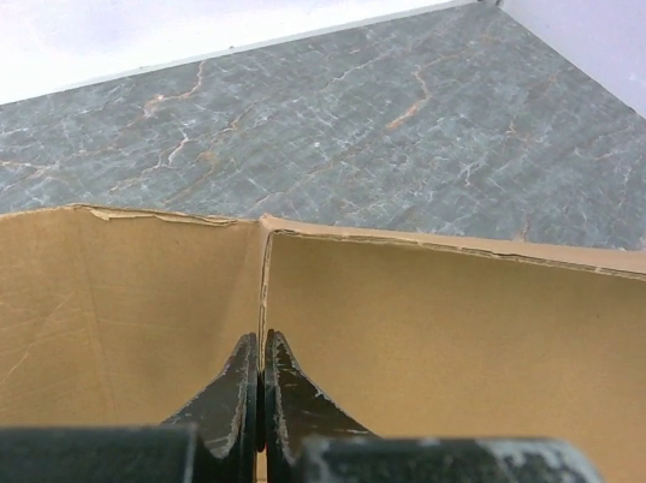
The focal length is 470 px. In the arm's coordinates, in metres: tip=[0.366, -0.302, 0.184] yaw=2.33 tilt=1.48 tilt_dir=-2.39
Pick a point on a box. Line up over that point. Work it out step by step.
Box: at (415, 341)
Where the gripper would land: (244, 474)
Gap right in the image ≈ 0.065 m
Gap up in the image ≈ 0.022 m
Image right, in the arm's axes = (cos(yaw), sin(yaw)) = (cos(2.33), sin(2.33)) = (-0.688, 0.725)
Image up, in the arm's axes = (-sin(yaw), cos(yaw)) = (-0.725, -0.688)
Move = gap right × image right + gap up × image up = 0.065 × (-0.688, 0.725) + 0.022 × (-0.725, -0.688) = (-0.061, 0.032) m
New position = tip + move = (0.366, -0.302) + (-0.061, 0.032) = (0.305, -0.270) m
Length of the move = √((-0.061)² + 0.032²) = 0.069 m
Lined up before the move (within 0.02 m)? 0.069 ≥ 0.02, so no
